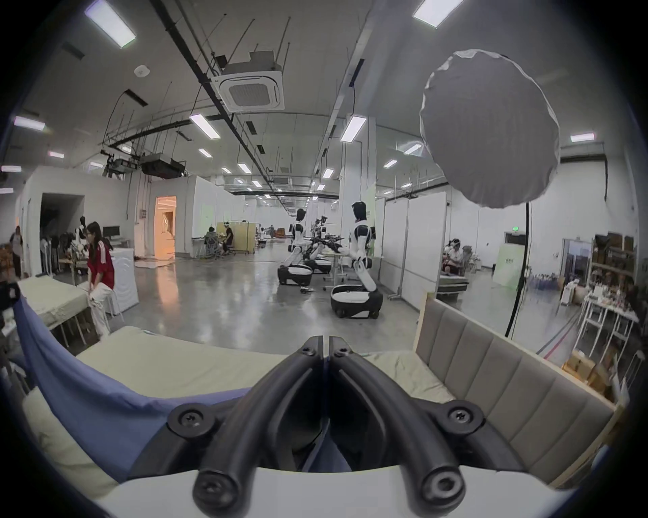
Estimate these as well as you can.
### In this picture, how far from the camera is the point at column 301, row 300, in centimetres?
roughly 316.4 centimetres

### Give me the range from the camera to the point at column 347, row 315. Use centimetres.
roughly 249.9 centimetres

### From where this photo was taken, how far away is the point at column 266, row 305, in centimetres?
roughly 284.5 centimetres

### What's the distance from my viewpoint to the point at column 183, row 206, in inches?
roughly 227.6 inches

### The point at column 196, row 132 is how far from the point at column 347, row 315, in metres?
roughly 8.639 metres

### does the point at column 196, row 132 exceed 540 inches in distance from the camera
no

